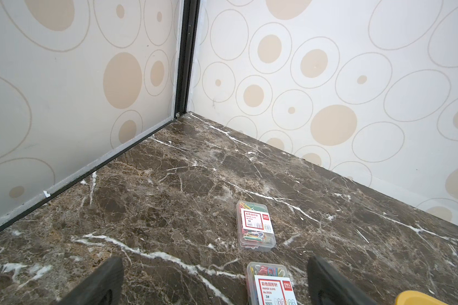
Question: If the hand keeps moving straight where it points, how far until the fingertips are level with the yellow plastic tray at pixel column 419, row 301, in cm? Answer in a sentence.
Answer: Counting only the direction the gripper points, the yellow plastic tray at pixel column 419, row 301 is ahead of the jaw tips by 5.3 cm.

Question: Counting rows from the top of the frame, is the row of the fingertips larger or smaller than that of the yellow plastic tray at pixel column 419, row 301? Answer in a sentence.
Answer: The row number is smaller for the fingertips.

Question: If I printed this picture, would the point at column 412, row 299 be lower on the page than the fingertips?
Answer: Yes.

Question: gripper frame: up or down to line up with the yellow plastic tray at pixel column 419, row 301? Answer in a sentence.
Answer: To aim directly at the yellow plastic tray at pixel column 419, row 301, the end effector must shift, in its own frame, down.

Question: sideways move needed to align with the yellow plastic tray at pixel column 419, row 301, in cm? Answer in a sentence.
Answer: Measured left/right from the fingertips, the yellow plastic tray at pixel column 419, row 301 sits 22.8 cm to the right.

